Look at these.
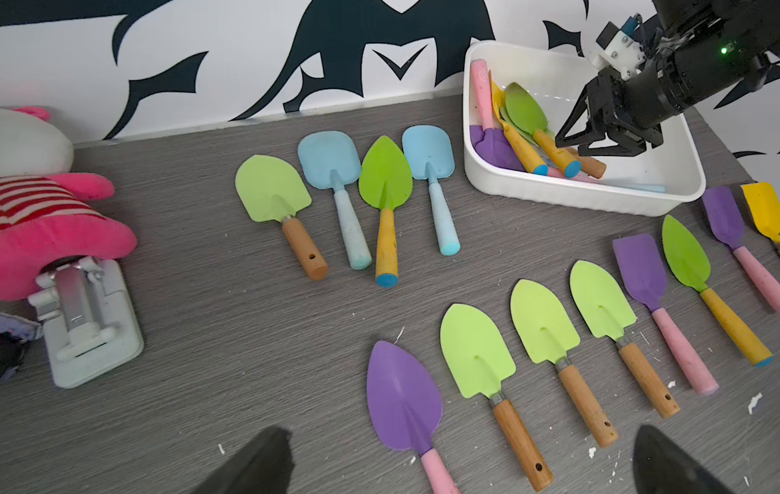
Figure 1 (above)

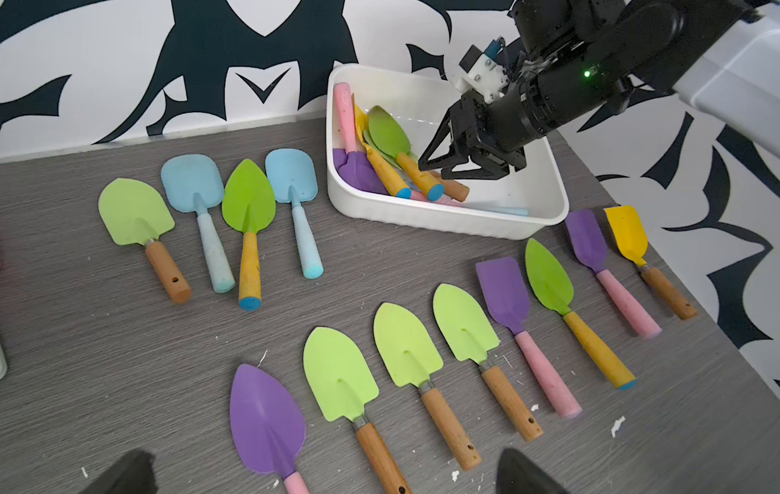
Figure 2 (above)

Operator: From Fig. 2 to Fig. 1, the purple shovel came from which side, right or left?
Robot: left
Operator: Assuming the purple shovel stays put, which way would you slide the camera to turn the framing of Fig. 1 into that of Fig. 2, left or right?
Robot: right
